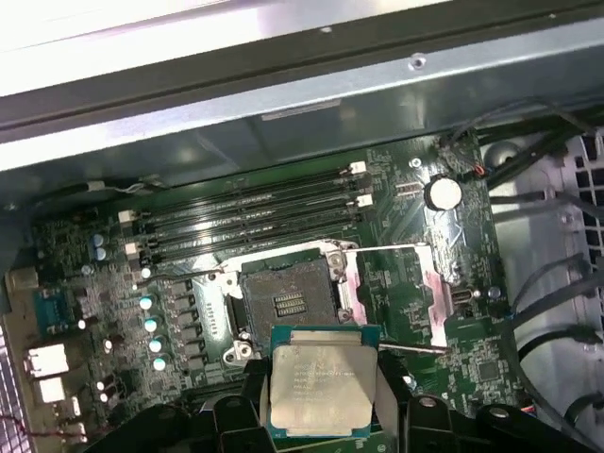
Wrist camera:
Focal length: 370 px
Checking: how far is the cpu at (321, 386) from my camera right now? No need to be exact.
About 15 centimeters
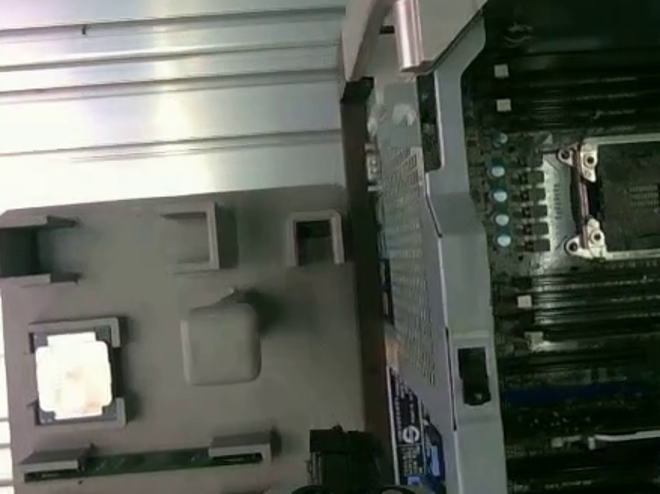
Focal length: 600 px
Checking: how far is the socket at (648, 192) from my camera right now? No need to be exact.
About 37 centimeters
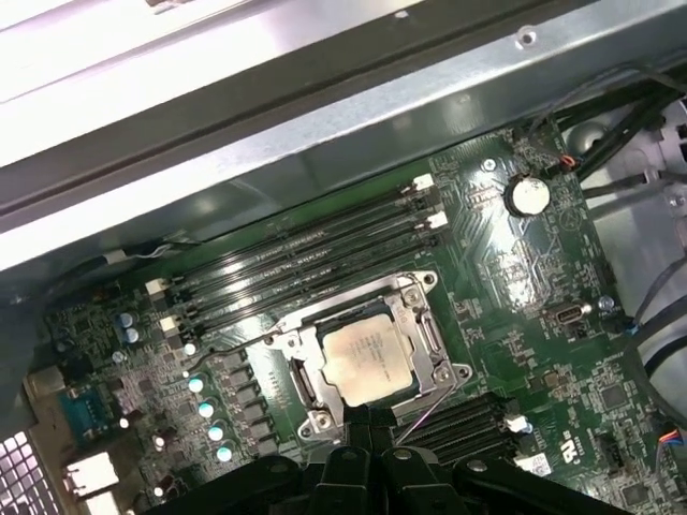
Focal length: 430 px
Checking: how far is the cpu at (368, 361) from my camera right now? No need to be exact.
About 23 centimeters
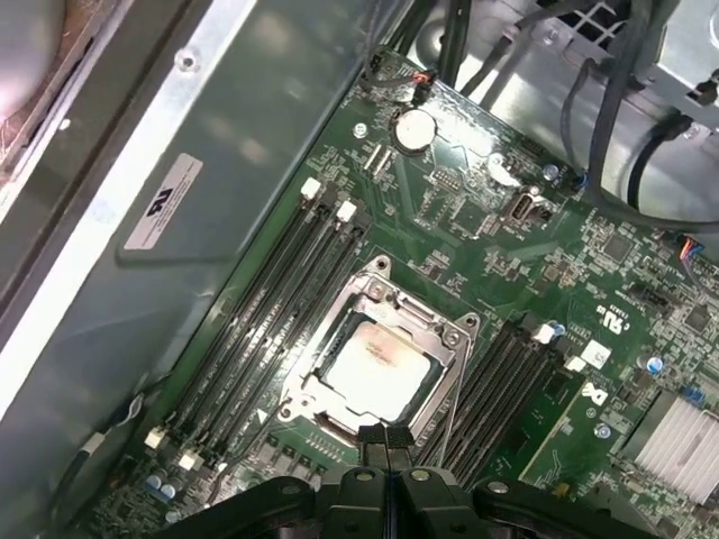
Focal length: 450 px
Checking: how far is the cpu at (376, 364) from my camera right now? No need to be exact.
About 23 centimeters
